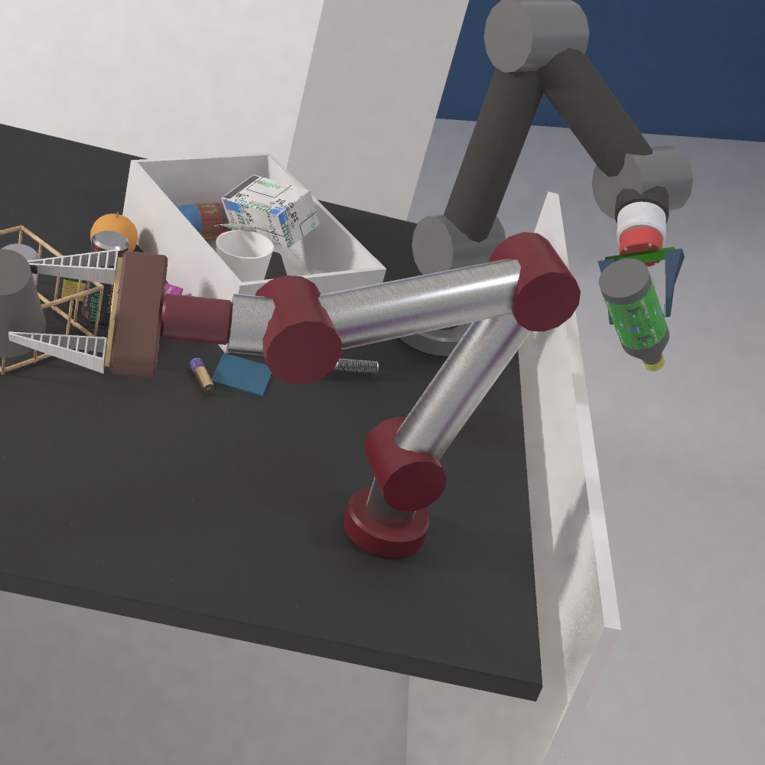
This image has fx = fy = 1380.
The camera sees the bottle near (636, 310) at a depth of 1.8 m.
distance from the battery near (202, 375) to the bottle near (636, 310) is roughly 0.6 m
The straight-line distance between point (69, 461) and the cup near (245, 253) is 0.6 m.
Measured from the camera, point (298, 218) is 2.2 m away.
